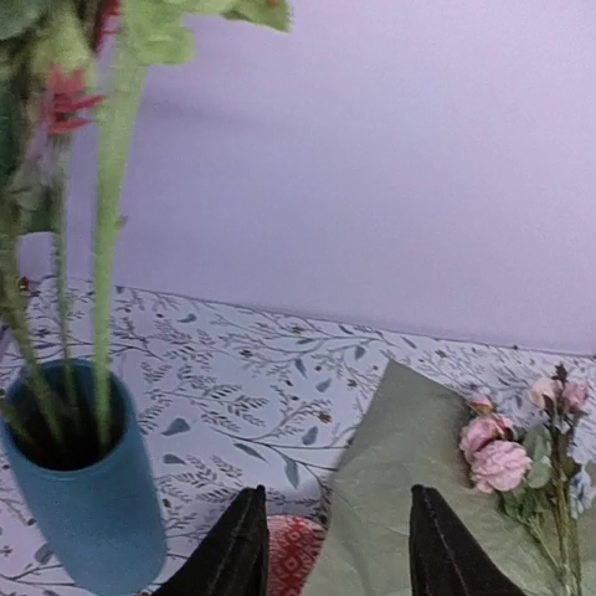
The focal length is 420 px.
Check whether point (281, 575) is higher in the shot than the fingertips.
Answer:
No.
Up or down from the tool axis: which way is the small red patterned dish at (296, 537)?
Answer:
In the gripper's frame, pointing straight at the small red patterned dish at (296, 537) requires the gripper to move down.
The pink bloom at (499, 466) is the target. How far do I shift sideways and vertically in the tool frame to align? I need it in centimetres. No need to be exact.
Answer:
In gripper coordinates, pointing the fingers straight at the pink bloom at (499, 466) calls for a shift of 19 cm to the right and 28 cm down.
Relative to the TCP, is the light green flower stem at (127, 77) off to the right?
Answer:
no
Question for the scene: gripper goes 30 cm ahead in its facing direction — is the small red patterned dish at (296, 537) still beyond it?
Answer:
no
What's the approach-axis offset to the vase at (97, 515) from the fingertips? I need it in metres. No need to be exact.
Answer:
For the fingertips to be even with the vase at (97, 515), the arm must advance 0.04 m.
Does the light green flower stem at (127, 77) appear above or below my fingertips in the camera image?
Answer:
The light green flower stem at (127, 77) appears above the fingertips in the camera image.
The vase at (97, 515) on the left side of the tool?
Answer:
yes
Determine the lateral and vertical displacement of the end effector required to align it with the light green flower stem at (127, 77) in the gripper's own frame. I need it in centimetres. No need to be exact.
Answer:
The alignment correction needed for the light green flower stem at (127, 77) in the gripper frame is 8 cm to the left and 10 cm up.
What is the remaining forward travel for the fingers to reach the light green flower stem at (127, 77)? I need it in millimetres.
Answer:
Moving straight along its axis, the tool tip reaches the level of the light green flower stem at (127, 77) after 87 mm.
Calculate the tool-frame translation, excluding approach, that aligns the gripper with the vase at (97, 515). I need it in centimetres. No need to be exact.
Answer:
The alignment correction needed for the vase at (97, 515) in the gripper's frame is 12 cm to the left and 9 cm down.
